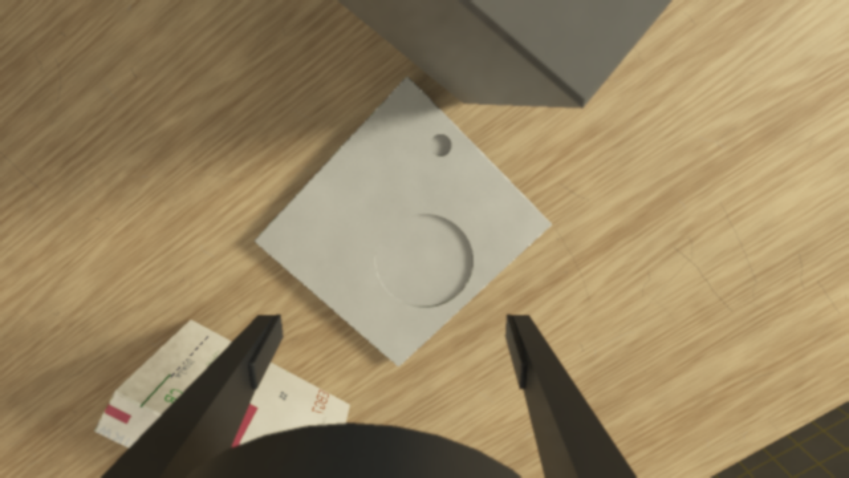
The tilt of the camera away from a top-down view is 15 degrees.
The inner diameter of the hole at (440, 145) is 0.01 metres.
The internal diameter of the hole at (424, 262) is 0.05 metres.
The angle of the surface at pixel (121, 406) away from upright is 89 degrees.
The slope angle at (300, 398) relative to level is 90 degrees.
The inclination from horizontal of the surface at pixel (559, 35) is 0 degrees.
